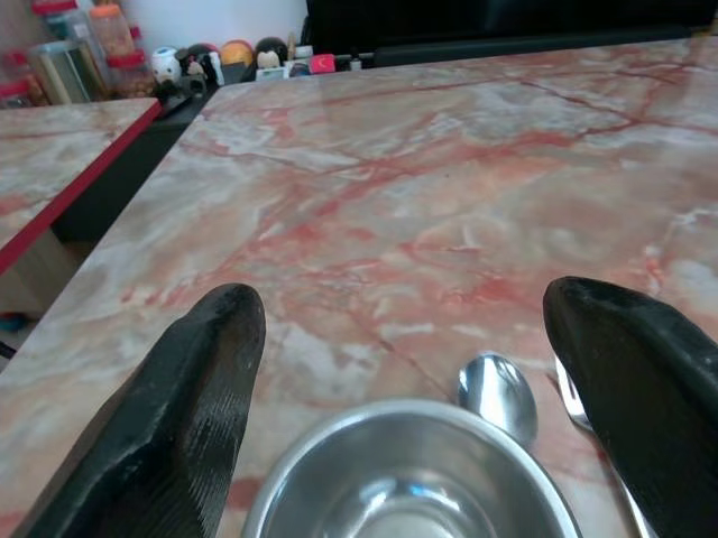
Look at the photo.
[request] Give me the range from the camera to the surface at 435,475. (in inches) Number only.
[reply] 8.2
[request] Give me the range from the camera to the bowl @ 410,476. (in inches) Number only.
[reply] 8.3
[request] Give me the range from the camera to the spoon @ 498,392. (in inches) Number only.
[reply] 9.0
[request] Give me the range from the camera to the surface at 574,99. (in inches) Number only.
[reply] 22.8
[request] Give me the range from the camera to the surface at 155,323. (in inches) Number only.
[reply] 12.8
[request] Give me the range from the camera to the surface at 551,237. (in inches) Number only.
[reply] 14.0
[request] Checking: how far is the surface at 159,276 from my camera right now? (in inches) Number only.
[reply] 14.5
